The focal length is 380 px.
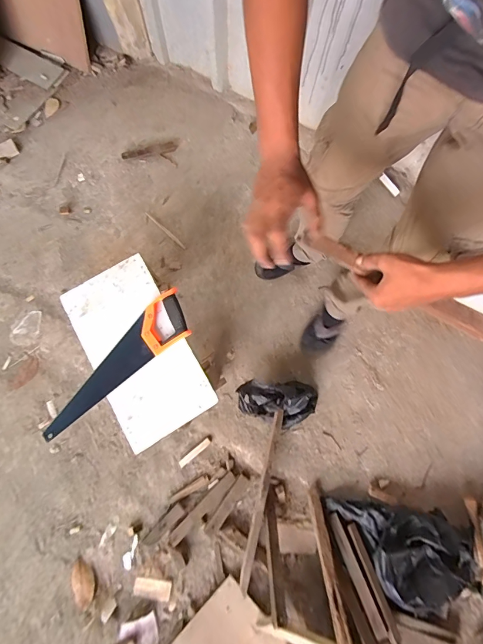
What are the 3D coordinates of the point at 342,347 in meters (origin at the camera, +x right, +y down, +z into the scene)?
(0.321, 0.064, 1.211)

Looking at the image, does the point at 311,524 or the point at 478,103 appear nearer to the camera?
the point at 478,103

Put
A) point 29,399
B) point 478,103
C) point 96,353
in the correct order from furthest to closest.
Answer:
point 29,399, point 96,353, point 478,103

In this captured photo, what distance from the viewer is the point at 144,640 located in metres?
1.128

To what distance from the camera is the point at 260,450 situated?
1.169 meters

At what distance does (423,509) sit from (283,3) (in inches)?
48.73

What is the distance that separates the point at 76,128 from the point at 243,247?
755 mm

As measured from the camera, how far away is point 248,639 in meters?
1.121

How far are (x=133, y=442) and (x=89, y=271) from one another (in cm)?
58.8

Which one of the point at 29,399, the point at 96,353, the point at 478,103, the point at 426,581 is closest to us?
the point at 478,103

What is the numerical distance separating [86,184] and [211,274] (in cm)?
54.5

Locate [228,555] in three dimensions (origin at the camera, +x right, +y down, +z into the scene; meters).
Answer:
(-0.034, 0.620, 1.165)

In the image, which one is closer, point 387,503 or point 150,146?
point 387,503

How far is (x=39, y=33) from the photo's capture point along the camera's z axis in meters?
1.202

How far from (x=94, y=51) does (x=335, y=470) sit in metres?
1.654

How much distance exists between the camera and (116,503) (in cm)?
116.5

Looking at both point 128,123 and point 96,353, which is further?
point 128,123

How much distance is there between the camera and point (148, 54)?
1.288m

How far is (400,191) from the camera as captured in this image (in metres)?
1.254

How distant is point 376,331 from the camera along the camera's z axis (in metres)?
1.220

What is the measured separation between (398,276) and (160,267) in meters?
0.908

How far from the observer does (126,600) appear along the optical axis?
1.141 metres

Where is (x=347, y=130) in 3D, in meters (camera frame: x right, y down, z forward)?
(0.181, -0.329, 0.589)
